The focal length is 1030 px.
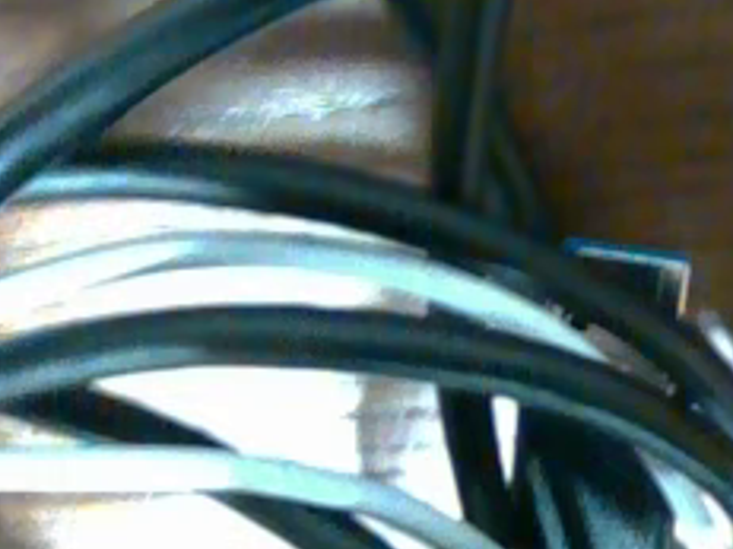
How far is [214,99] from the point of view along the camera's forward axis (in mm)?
97

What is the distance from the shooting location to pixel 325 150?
0.316 ft

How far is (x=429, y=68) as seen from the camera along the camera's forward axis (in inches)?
3.51

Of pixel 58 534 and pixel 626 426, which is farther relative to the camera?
pixel 58 534

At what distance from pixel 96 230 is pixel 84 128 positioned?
0.023 m

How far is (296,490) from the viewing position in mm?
96

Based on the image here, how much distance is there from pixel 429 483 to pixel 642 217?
0.036m

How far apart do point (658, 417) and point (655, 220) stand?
20 millimetres

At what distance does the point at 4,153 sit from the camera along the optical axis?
8.3 cm

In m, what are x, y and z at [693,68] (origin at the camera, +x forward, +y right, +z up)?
(0.084, 0.028, 0.017)

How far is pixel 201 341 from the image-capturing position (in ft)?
0.293

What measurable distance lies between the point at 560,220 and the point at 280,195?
25 mm

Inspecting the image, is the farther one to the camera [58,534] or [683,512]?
[58,534]

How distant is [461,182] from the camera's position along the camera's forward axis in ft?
0.288

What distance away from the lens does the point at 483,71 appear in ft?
0.276

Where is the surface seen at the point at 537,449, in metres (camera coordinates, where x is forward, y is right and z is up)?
(0.091, 0.016, -0.016)

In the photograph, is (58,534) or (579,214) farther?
(58,534)

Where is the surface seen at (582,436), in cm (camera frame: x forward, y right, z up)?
(8.9, 1.9, -1.4)

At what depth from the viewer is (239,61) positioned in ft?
0.311
